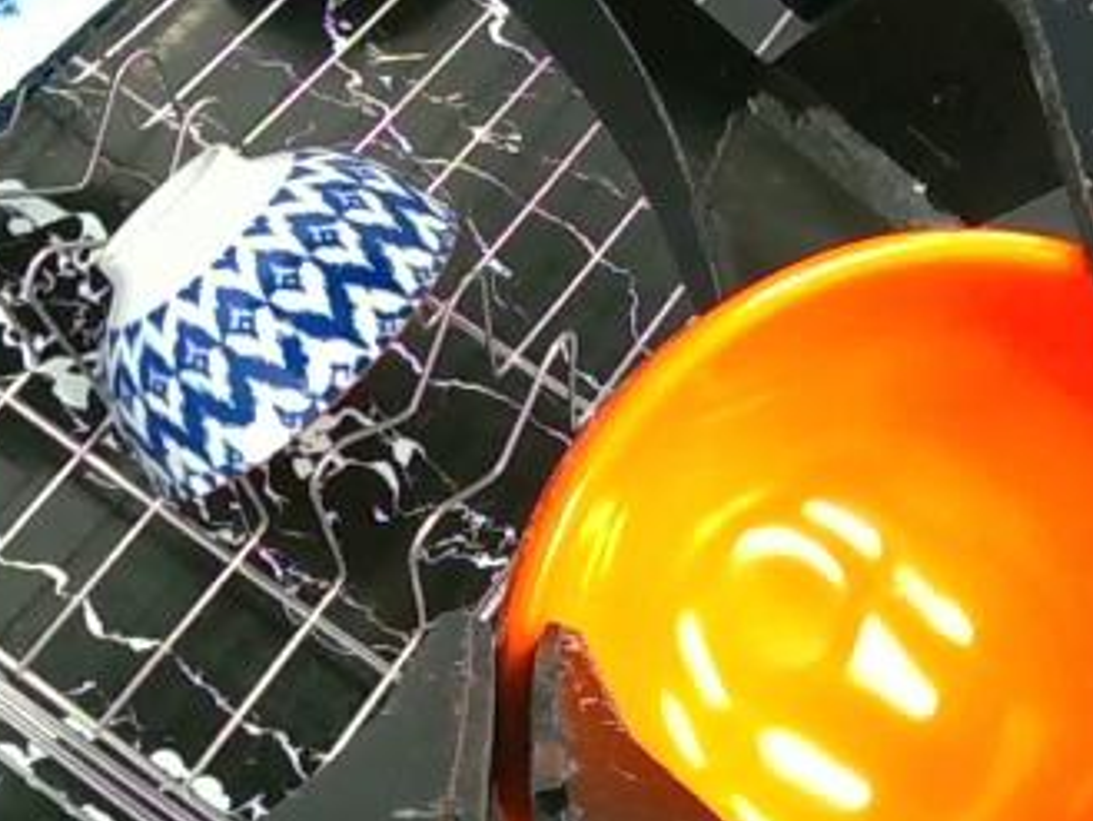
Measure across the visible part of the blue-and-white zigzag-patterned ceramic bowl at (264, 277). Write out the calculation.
Physical size ≈ 9.6 cm
Edge pixels: (118, 424), (374, 168)
Size in the image = √((374 − 118)² + (424 − 168)²) = 362 px
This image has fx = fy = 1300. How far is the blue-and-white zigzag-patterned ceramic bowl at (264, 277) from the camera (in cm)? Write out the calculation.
Depth = focal length × physical size / size in the image = 1300 × 9.6 / 362 = 34.5 cm
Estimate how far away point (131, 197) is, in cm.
46.0
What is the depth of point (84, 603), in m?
0.410
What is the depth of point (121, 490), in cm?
42.3
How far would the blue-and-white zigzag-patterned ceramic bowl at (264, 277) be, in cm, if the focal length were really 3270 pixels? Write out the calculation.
Depth = focal length × physical size / size in the image = 3270 × 9.6 / 362 = 86.7 cm
